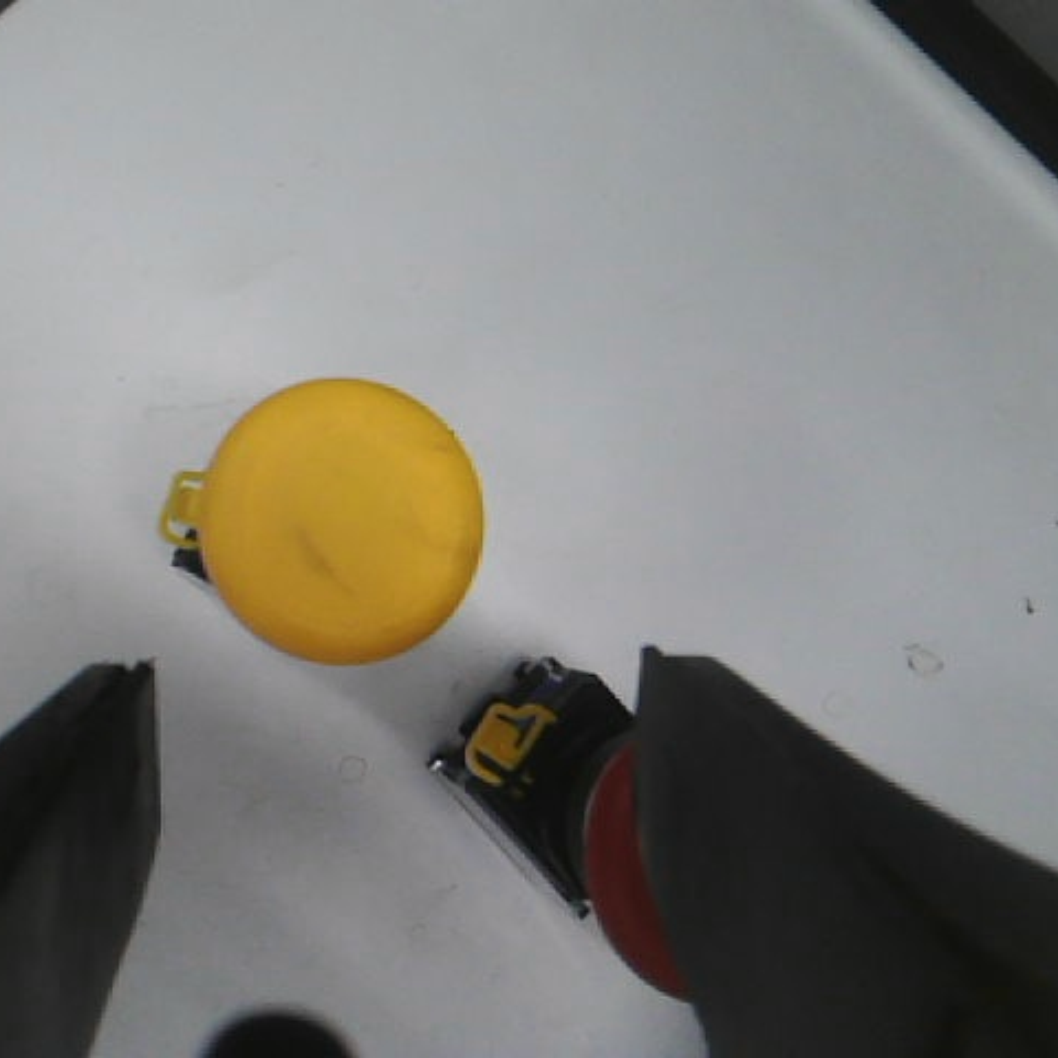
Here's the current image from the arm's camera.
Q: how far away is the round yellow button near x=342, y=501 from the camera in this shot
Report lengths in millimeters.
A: 144 mm or so.
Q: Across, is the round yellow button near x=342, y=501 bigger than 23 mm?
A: Yes.
